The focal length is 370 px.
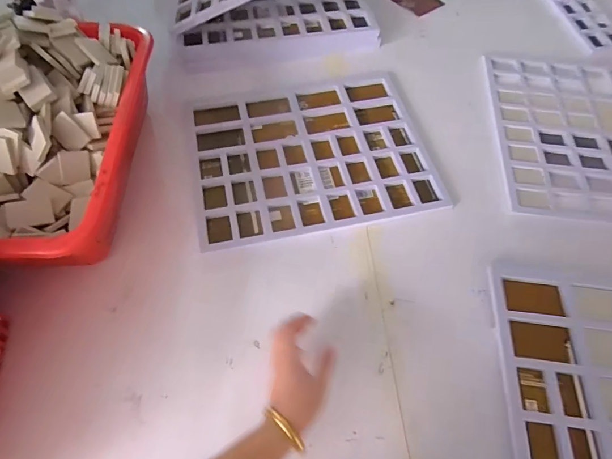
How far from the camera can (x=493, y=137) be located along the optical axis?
2.357ft

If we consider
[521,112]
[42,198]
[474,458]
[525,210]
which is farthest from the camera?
[521,112]

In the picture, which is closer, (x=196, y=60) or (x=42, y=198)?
(x=42, y=198)

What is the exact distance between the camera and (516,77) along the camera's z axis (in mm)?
800

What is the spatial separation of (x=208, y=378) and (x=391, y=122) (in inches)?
21.72

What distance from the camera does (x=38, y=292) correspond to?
539 millimetres

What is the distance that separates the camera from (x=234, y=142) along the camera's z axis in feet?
2.302

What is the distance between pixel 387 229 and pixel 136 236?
40.2cm

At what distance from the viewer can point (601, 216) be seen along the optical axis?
62.3 centimetres

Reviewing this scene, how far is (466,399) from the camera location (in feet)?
1.620

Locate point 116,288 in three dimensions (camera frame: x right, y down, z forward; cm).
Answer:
(-28.1, 8.7, 55.3)

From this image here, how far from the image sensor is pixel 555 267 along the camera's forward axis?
57.4 centimetres

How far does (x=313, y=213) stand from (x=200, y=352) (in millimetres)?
277

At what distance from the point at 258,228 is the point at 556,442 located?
1.612ft

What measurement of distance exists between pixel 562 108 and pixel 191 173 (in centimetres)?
74.0

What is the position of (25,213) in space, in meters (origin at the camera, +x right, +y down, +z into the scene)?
(-0.398, -0.022, 0.529)

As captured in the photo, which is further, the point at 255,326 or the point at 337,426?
the point at 255,326

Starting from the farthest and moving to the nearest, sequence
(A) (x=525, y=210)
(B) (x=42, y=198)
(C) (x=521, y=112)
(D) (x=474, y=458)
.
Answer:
(C) (x=521, y=112), (A) (x=525, y=210), (B) (x=42, y=198), (D) (x=474, y=458)

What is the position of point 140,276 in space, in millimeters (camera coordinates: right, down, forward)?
(-250, 70, 562)

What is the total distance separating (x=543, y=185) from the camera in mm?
651

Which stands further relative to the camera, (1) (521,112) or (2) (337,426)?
(1) (521,112)

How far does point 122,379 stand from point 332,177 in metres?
0.448

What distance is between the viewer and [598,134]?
71.8cm
